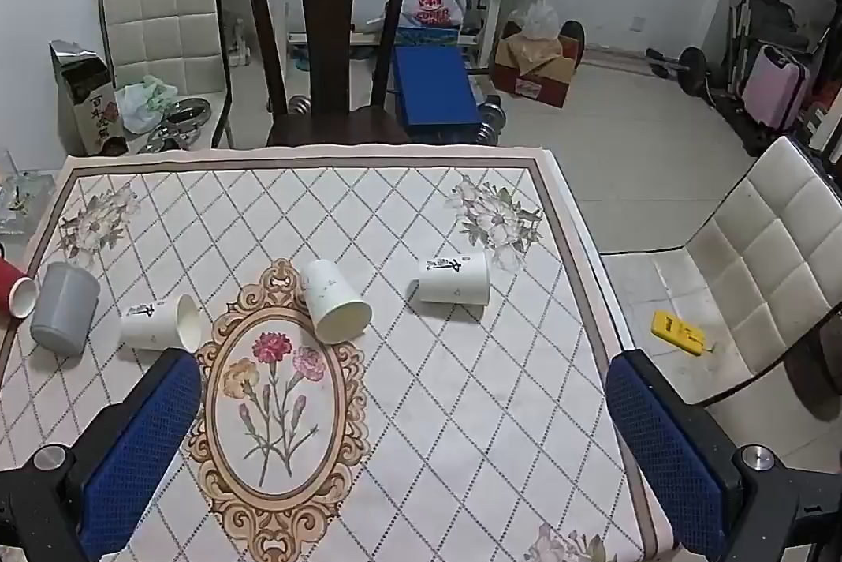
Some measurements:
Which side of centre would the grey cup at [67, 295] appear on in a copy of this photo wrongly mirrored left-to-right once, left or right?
right
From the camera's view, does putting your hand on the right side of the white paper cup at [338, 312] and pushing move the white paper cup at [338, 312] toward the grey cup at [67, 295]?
yes
